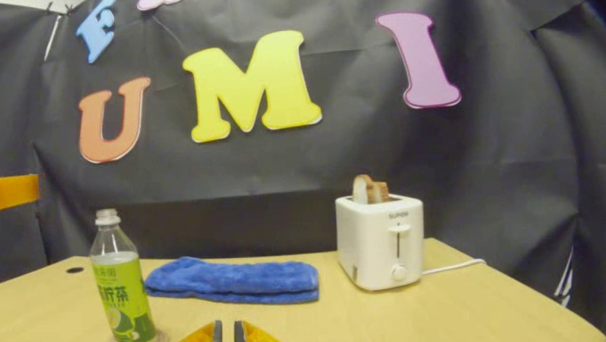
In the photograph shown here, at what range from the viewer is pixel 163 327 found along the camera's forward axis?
0.328 meters

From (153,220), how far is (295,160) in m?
0.427

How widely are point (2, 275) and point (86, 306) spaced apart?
25.28 inches

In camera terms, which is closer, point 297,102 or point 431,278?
point 431,278

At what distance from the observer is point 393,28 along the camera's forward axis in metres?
0.627

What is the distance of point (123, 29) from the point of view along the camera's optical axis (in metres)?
0.792

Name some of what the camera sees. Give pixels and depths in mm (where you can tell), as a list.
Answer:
- folded blue cloth (232, 280): 459 mm
- wooden table (459, 332)
- water bottle (122, 290)
- white toaster (380, 237): 429 mm

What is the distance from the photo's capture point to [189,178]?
70.3 cm

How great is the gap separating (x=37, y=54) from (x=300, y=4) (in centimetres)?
116.7

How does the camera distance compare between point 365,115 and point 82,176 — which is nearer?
point 365,115

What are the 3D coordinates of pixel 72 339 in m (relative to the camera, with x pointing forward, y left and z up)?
(0.242, 0.317, -0.278)

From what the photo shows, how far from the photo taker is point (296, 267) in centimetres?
52.2

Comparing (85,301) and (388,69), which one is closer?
(85,301)

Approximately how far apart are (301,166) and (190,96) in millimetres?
378

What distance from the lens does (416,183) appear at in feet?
2.137

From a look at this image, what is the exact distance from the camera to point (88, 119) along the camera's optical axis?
0.754 meters

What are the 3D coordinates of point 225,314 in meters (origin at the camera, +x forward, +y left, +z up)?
(0.384, 0.112, -0.256)

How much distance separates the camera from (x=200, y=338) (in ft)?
0.339
